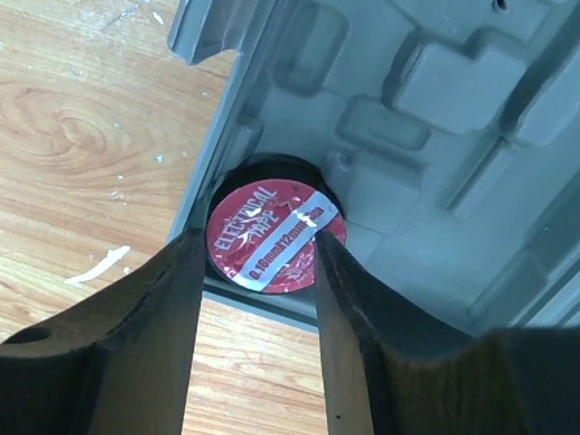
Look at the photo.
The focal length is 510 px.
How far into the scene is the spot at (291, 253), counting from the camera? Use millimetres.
152

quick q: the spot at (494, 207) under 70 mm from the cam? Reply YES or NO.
NO

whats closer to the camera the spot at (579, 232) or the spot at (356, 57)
spot at (356, 57)

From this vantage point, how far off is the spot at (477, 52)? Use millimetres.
125

